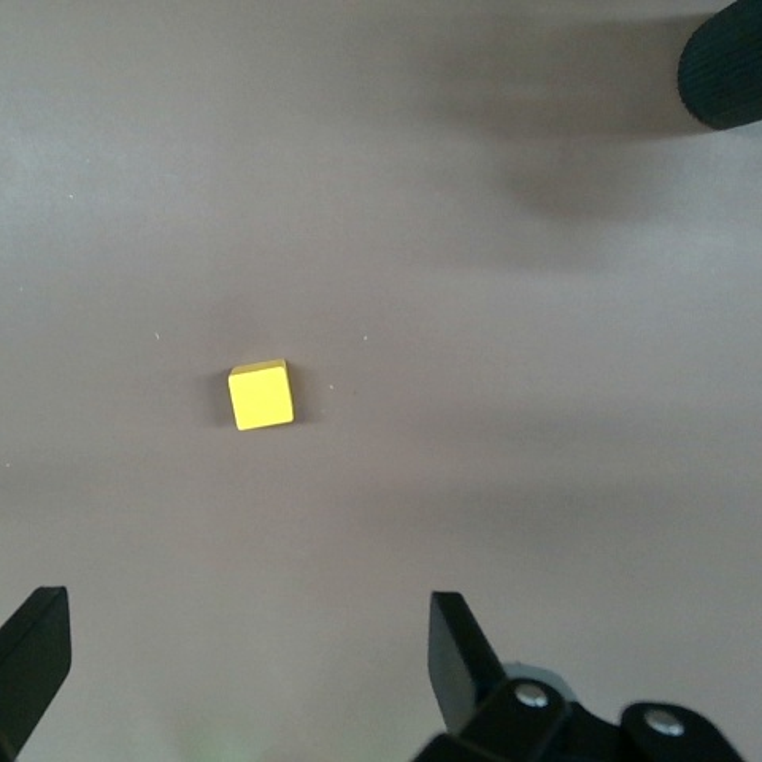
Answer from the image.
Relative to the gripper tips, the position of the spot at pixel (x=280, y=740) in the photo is lower.
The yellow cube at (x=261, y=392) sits 0.370 m from the gripper's fingertips.
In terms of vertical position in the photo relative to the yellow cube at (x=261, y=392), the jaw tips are further down.
